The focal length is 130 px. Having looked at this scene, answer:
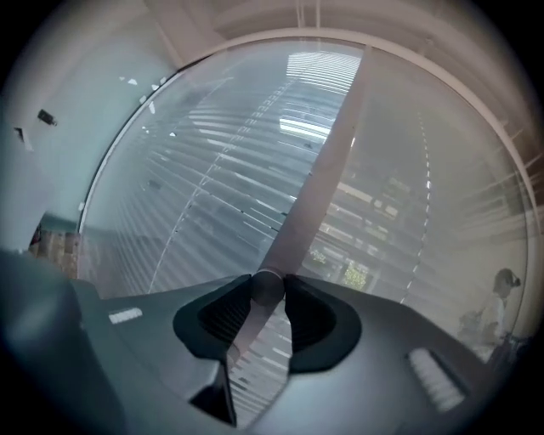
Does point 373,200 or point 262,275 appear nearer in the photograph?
point 262,275

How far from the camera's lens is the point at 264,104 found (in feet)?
0.716

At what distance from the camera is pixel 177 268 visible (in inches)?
6.37

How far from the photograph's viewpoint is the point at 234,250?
0.506ft

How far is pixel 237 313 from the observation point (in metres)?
0.080

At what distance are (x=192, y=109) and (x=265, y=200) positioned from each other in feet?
1.212

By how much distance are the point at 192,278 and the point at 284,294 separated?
13.5cm

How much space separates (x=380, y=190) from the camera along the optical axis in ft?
0.457

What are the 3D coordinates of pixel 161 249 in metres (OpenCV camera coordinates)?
(-0.179, 0.061, 0.174)

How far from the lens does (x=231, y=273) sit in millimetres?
148

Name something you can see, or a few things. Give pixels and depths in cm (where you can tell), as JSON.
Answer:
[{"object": "small round knob", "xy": [266, 287], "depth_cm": 9.9}, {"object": "post", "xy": [327, 178]}]

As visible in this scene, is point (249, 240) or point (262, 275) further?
point (249, 240)

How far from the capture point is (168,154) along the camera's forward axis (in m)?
0.233

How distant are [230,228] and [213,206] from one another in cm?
4.4

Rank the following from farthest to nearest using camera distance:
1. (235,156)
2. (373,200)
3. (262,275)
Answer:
(235,156) → (373,200) → (262,275)

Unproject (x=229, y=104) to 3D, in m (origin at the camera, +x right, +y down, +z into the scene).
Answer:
(-0.091, -0.248, 0.239)

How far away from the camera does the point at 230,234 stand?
0.160 meters

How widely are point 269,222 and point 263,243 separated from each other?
0.026 meters
